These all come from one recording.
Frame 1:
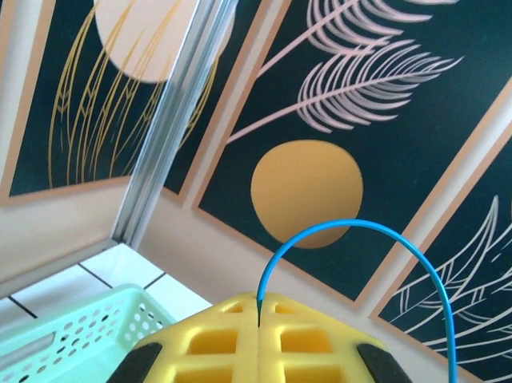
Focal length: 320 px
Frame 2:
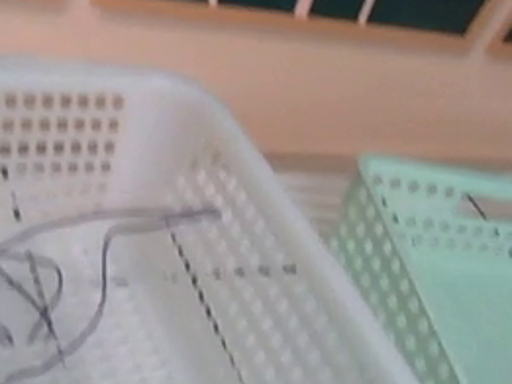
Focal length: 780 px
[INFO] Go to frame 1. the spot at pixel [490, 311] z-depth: 0.452 m
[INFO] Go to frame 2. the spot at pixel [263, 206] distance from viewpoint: 0.403 m
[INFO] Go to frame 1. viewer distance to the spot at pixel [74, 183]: 0.431 m
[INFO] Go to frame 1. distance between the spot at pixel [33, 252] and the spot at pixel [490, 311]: 0.644 m
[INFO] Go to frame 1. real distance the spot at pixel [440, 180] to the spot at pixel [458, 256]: 0.114 m
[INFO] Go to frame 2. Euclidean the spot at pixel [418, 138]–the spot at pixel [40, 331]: 0.430 m
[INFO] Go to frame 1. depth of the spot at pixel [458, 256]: 0.452 m
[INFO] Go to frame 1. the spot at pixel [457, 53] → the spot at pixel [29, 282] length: 0.634 m
